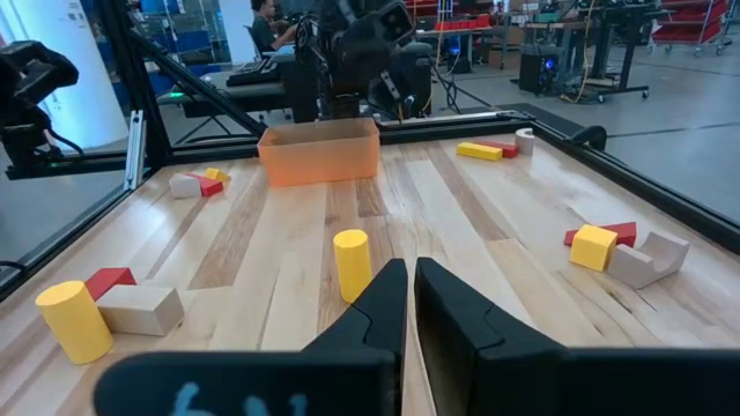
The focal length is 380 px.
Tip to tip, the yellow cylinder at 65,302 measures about 66 mm.
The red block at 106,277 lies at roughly 343 mm from the camera.
